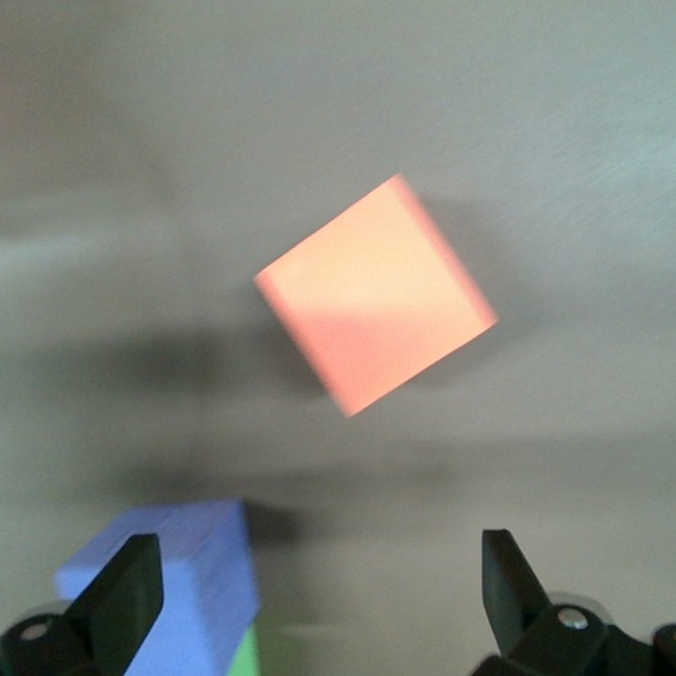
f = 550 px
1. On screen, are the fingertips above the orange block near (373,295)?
no
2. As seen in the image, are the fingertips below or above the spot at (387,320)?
below
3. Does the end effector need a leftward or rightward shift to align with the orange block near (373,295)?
right
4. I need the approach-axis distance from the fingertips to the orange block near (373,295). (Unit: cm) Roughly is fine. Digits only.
4
